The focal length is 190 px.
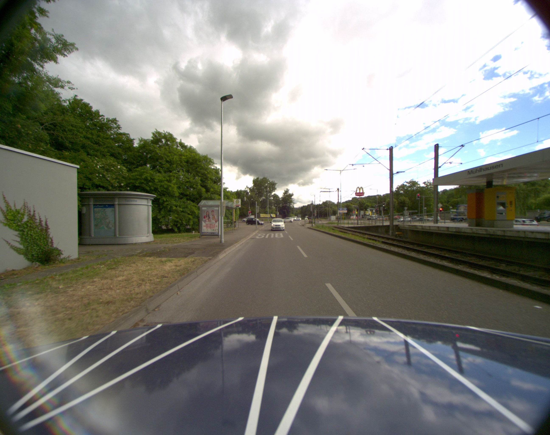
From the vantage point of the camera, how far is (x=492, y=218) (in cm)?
931

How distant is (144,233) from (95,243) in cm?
227

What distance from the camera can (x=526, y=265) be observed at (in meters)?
6.85

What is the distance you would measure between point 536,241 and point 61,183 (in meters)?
15.8

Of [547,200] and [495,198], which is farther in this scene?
[547,200]

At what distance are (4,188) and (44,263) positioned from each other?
230 centimetres

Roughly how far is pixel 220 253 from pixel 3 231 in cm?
600

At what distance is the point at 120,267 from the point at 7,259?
262 centimetres

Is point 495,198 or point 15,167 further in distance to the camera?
point 495,198

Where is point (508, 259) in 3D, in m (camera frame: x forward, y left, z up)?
(7.57, -9.09, -1.57)

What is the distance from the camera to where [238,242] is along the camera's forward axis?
40.0 feet

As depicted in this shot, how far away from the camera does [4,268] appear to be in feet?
17.1

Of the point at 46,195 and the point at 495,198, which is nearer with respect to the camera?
the point at 46,195

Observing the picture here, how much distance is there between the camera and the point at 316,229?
76.2 feet

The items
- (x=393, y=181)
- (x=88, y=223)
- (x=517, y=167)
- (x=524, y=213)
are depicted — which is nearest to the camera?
(x=517, y=167)

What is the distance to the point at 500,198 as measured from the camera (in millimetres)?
9197

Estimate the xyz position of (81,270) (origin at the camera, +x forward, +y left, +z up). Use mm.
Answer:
(5980, 6020, -1585)

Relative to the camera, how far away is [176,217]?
17.3m

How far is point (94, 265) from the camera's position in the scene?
671 cm

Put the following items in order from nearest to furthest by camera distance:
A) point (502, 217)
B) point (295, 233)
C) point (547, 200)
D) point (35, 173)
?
1. point (35, 173)
2. point (502, 217)
3. point (295, 233)
4. point (547, 200)

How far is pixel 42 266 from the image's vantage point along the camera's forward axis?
19.4ft

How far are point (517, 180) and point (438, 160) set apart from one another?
7.48 meters

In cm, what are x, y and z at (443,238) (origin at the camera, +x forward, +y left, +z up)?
(1066, -925, -105)
